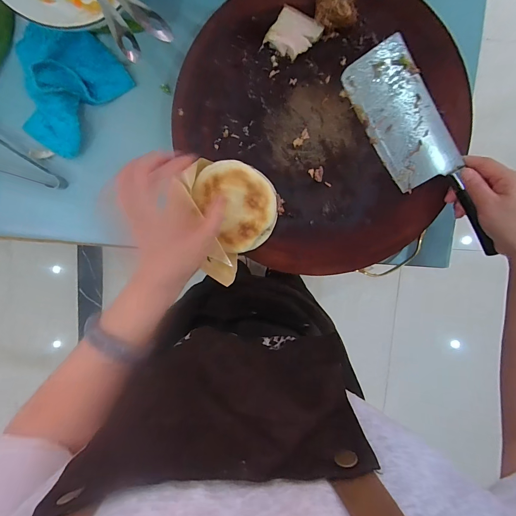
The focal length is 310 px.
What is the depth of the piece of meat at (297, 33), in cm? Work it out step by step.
Edge pixels: (277, 16), (317, 41)
True size ≈ 5.8 cm
Size in the image = √((317 − 277)² + (41 − 16)²) = 47 px
Distance from the camera = focal length × true size / size in the image = 310 × 5.8 / 47 = 38.3 cm
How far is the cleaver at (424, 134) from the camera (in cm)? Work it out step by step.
Edge pixels: (382, 41), (491, 255)
True size ≈ 31.1 cm
Size in the image = √((491 − 382)² + (255 − 41)²) = 240 px
Distance from the camera = focal length × true size / size in the image = 310 × 31.1 / 240 = 40.2 cm
